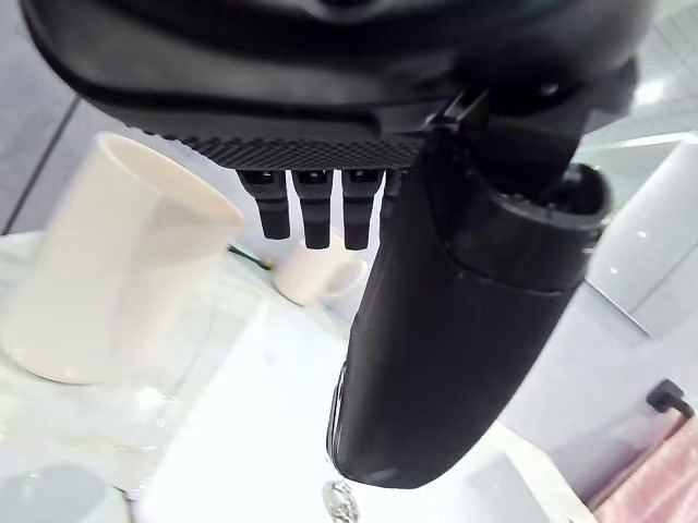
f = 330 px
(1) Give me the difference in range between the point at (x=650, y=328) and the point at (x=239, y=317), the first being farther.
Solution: approx. 263 millimeters
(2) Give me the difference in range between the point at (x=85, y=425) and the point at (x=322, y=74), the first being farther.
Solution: approx. 116 millimeters
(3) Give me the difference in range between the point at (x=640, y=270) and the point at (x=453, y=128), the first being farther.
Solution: approx. 523 millimeters
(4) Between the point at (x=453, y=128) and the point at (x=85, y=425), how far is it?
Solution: approx. 212 millimeters
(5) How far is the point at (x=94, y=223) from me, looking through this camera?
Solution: approx. 146 millimeters
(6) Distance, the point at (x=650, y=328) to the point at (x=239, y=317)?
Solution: approx. 691 millimeters
